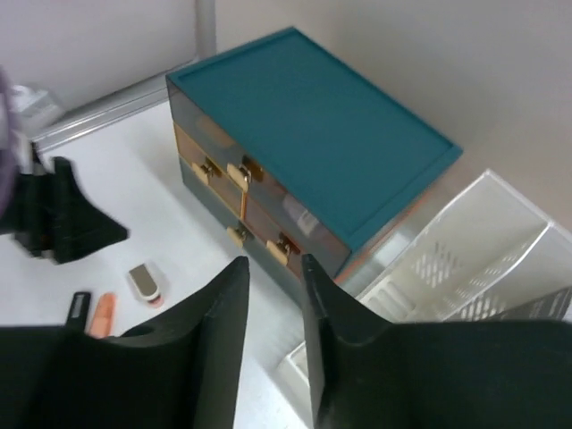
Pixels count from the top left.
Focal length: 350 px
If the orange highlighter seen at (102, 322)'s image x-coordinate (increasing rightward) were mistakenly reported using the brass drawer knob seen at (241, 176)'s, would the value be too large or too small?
too large
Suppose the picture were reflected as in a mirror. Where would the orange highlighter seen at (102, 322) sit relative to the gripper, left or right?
right
